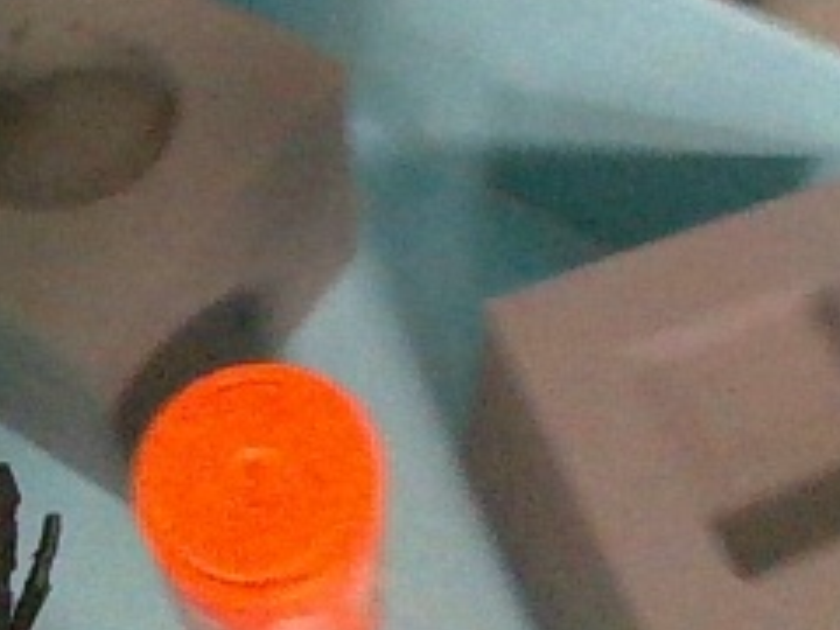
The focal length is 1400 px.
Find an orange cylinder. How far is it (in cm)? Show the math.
Position in the image: (260, 460)
Endpoints: (141, 528), (379, 528)
Size in the image = 379 - 141 = 238 px
Real size: about 4.4 cm
Distance from the camera = focal length * real size / size in the image = 1400 * 4.4 / 238 = 25.9 cm
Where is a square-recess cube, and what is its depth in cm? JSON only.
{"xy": [757, 474], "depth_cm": 26.7}
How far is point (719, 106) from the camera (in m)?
0.32
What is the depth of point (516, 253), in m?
0.38
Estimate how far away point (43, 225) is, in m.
0.29
